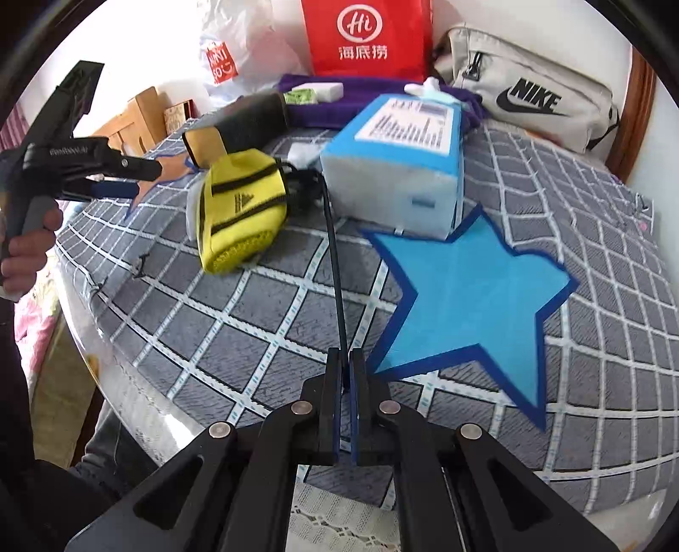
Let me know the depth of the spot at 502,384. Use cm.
11.2 centimeters.

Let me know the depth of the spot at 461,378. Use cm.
11.7 centimeters.

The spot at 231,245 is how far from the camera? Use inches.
6.1 inches.

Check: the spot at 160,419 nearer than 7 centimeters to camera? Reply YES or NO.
NO.

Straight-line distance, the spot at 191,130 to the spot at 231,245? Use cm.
20.3 centimeters.

